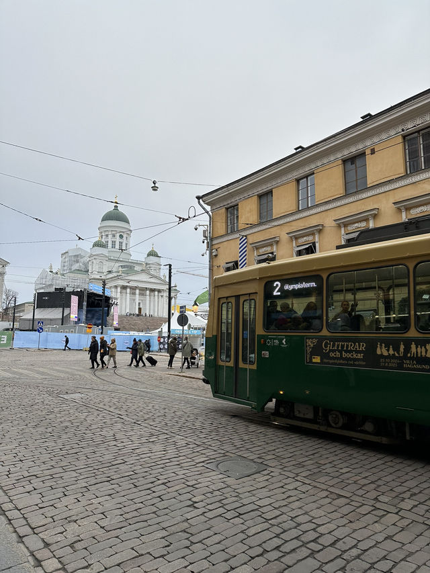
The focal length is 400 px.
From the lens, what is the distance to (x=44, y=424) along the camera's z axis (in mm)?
7922

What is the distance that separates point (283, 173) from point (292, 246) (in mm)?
4050

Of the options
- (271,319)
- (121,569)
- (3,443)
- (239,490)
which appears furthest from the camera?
(271,319)

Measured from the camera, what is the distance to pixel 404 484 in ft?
16.1

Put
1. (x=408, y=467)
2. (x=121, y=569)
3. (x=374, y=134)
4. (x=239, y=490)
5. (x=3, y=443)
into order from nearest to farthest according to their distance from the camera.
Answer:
(x=121, y=569)
(x=239, y=490)
(x=408, y=467)
(x=3, y=443)
(x=374, y=134)

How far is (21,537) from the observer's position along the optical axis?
357cm

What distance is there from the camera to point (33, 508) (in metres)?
4.17

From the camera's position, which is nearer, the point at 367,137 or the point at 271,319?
the point at 271,319

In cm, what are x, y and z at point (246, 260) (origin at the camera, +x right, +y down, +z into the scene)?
(181, -145, 2289)

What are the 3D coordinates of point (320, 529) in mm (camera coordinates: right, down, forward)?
(982, 2265, 3771)

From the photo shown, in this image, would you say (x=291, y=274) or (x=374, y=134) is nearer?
(x=291, y=274)

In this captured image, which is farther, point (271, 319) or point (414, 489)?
point (271, 319)

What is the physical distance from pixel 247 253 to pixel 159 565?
20.4 meters

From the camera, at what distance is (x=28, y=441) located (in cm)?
676

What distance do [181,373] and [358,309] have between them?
14663 millimetres

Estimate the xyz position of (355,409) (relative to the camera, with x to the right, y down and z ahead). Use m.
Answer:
(2.20, 1.92, 6.32)

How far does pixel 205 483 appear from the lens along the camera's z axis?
4.85m

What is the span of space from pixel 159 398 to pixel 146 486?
6822 millimetres

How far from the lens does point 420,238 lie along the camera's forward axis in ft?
19.4

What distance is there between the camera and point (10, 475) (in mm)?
5125

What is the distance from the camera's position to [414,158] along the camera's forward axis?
16.2m

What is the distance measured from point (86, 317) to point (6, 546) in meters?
69.5

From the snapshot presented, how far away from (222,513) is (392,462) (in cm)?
305
